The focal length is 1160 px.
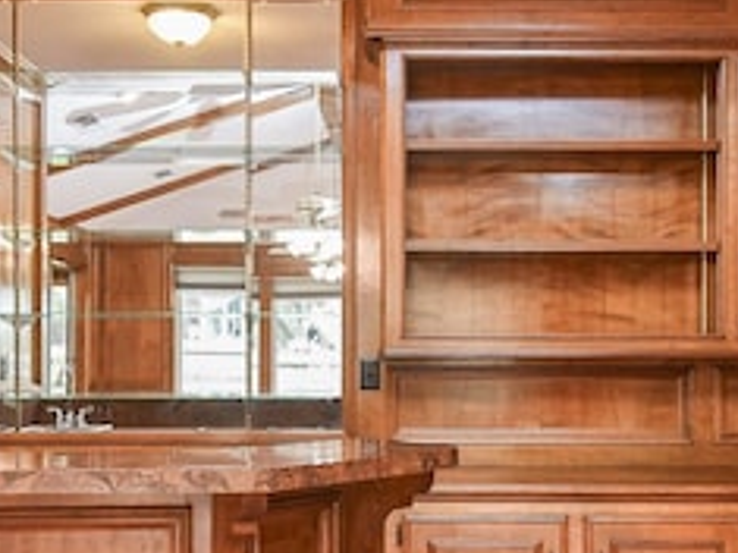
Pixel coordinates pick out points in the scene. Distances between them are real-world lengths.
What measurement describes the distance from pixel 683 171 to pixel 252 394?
167cm

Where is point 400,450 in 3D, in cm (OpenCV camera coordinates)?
(6, 34, 223)

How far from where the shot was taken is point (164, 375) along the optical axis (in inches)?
161

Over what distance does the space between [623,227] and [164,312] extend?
162 centimetres

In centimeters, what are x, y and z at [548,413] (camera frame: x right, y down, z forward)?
(61, 47, 391)

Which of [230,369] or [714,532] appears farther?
[230,369]

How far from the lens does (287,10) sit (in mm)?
4116

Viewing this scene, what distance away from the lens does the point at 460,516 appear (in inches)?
134

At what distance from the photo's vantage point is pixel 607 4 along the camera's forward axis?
145 inches

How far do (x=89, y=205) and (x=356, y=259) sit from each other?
964 millimetres

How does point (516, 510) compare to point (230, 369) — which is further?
point (230, 369)

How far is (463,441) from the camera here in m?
3.91

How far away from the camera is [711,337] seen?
12.0 ft

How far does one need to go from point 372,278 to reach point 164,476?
82.3 inches

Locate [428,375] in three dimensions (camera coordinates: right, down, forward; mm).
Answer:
(207, 341, 3946)

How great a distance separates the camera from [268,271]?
13.4ft

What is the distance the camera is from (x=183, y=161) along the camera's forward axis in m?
4.13

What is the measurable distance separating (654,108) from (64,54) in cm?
208

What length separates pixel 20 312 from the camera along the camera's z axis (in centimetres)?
413

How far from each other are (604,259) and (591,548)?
1.02 metres
